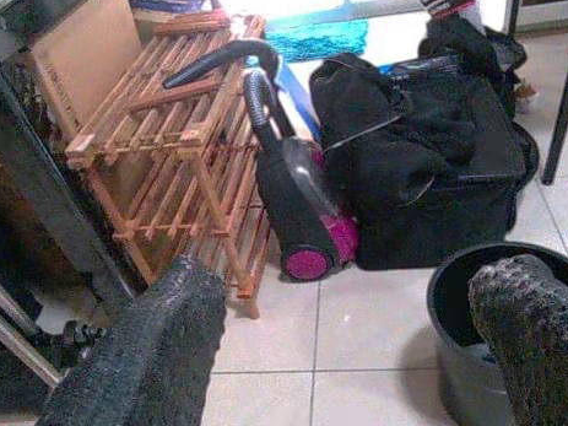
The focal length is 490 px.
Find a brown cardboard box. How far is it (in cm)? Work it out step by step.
Position in the image: (79, 59)
Opposite edges: (62, 20), (114, 85)
Span in the image = sqrt((114 - 62)^2 + (85 - 20)^2) = 83 px
Physical span: about 16.1 cm
Depth = focal length * physical span / span in the image = 490 * 16.1 / 83 = 95.0 cm
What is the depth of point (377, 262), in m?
1.06
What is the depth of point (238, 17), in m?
1.09
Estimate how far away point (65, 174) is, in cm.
82.8
